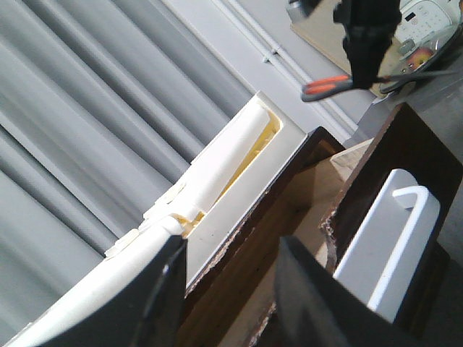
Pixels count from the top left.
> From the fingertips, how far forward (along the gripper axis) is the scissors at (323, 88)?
379 millimeters.
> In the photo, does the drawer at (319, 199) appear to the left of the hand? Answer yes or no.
No.
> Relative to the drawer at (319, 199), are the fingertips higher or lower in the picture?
Lower.
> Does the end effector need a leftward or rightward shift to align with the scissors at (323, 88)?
Right.
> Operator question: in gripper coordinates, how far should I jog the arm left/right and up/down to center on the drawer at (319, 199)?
Right: 107 millimeters, down: 118 millimeters.
